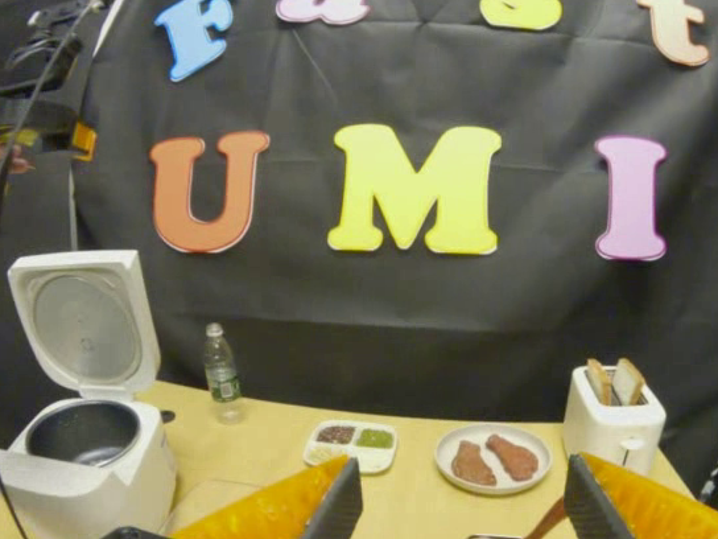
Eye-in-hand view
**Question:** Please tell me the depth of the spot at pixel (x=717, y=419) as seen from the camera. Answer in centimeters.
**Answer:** 73.7 centimeters.

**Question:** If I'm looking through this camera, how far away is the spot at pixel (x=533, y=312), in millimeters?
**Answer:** 833 millimeters.

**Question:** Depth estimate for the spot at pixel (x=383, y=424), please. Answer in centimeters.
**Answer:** 77.4 centimeters.

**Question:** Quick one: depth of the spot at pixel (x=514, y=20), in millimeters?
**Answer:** 795 millimeters.

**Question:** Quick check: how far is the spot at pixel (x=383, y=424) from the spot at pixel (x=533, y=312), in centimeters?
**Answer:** 40.7 centimeters.

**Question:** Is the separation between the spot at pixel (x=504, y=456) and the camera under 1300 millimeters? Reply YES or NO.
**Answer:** YES.

